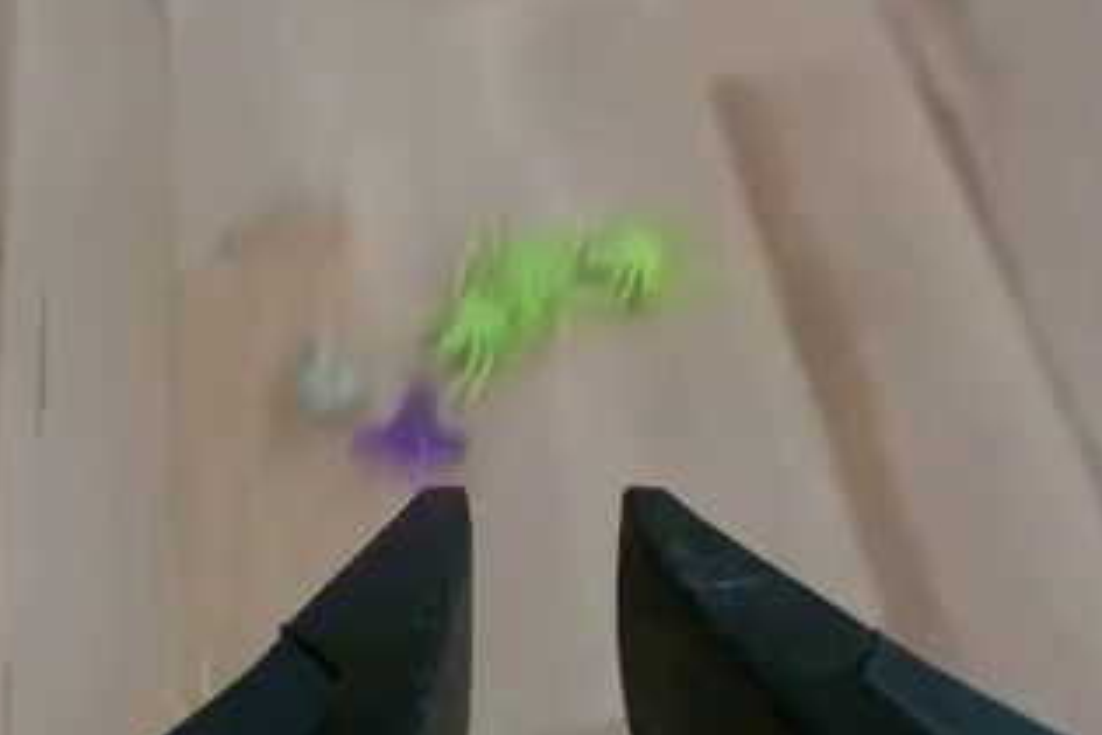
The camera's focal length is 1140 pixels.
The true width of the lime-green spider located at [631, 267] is 20 mm.
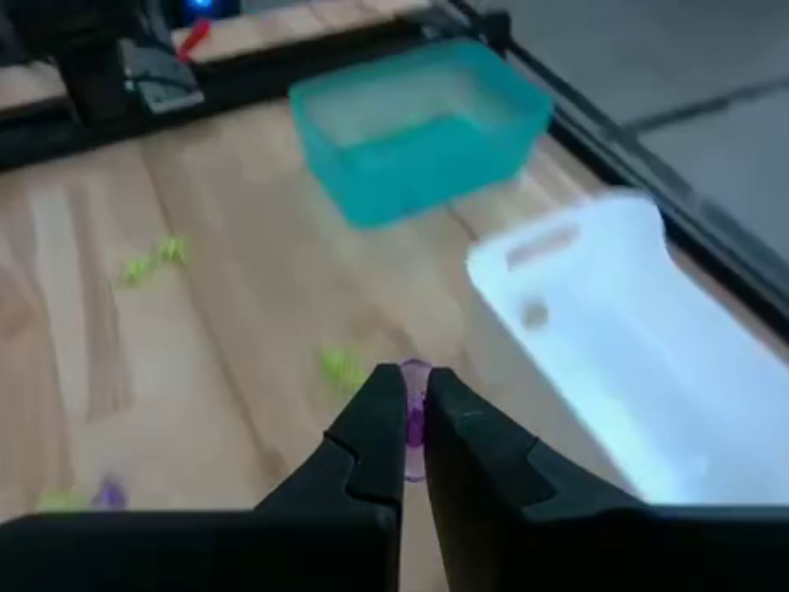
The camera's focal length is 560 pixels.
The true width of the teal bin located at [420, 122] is 193 mm.
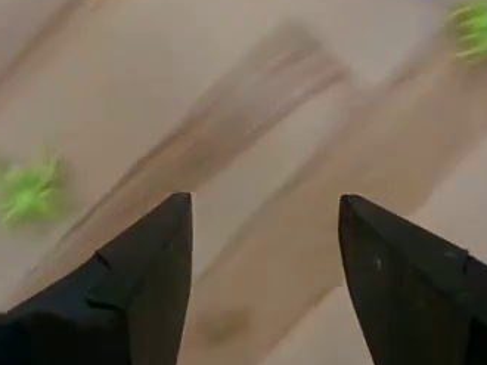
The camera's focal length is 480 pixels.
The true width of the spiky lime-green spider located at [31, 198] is 21 mm.
